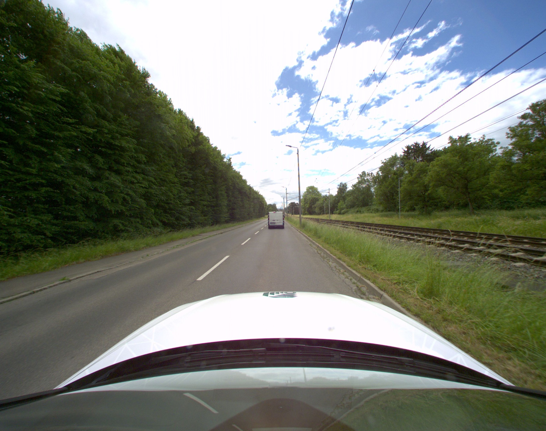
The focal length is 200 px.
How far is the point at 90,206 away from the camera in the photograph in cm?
1085

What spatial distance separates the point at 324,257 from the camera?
7.20 metres

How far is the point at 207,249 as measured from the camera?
934 centimetres

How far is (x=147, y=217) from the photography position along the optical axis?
1507 centimetres

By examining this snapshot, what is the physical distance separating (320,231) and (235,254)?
710cm

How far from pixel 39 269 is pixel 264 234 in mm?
11272

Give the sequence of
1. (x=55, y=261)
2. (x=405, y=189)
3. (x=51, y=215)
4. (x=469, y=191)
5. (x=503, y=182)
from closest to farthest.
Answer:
(x=55, y=261) < (x=51, y=215) < (x=503, y=182) < (x=469, y=191) < (x=405, y=189)

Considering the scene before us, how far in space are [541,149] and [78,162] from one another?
102 ft

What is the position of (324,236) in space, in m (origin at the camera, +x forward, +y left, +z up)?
(11.01, -2.59, -1.15)

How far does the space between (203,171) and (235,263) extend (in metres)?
19.9

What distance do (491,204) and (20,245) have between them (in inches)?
2089

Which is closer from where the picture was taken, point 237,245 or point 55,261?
point 55,261

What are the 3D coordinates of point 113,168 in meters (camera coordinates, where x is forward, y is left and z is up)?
(11.29, 9.04, 2.49)

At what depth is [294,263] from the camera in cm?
628

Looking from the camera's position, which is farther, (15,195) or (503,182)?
(503,182)

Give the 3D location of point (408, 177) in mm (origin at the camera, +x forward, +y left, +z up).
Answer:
(30821, -19912, 5538)

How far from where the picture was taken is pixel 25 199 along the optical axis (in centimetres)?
771

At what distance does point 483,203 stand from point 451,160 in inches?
859

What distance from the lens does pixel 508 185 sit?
18823mm

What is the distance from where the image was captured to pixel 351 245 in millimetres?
7649

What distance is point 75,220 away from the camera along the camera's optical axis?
400 inches

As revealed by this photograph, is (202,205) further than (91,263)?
Yes

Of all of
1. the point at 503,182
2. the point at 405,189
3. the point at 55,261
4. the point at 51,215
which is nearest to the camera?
the point at 55,261
